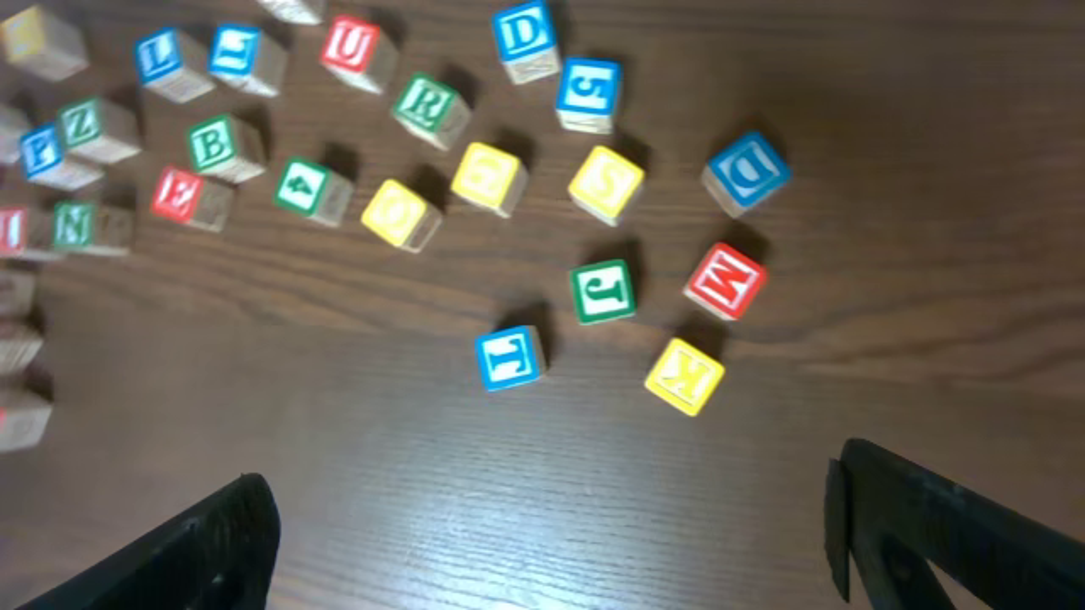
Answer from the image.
Q: Need depth of the blue-lettered cube at (x=506, y=348) from the camera.
A: 84.4 centimeters
B: 50.2 centimeters
C: 29.8 centimeters
D: 142.0 centimeters
A: C
Q: Is the yellow block at (x=687, y=373)'s width under 6 centimeters?
A: Yes
B: No
A: A
Q: What's the minimum gripper opening that fits around the blue-lettered cube at (x=506, y=348)?
A: 6.9 centimeters
B: 13.4 centimeters
C: 3.5 centimeters
A: C
